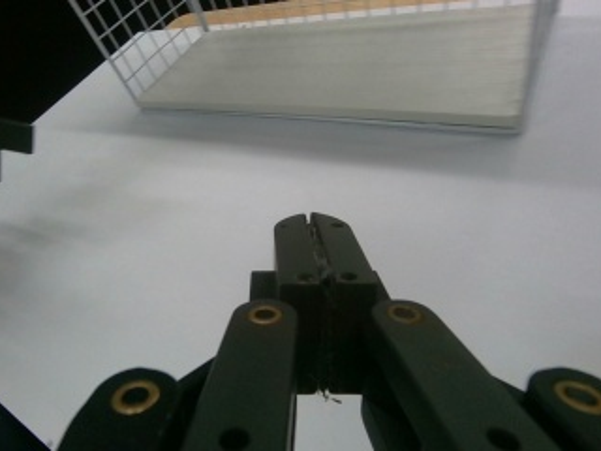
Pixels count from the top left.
The spot at x=509, y=303 to the spot at x=545, y=247, how far? I need it in m. 0.041 metres.
The spot at x=166, y=143 to the spot at x=312, y=258, how far? I need it in m. 0.358 metres.
The spot at x=288, y=32 to the spot at x=166, y=282, how far? I need it in m. 0.321 metres.
Distance of the spot at x=147, y=327 from the lens? I need it in m. 0.265 metres.
is the spot at x=545, y=247 more distant from the lens than the spot at x=166, y=282
(yes/no) No.
Is the spot at x=312, y=258 more distant from the camera than 0.045 metres? (yes/no) Yes.
depth from camera for the spot at x=288, y=32
I need it in m. 0.459 metres.
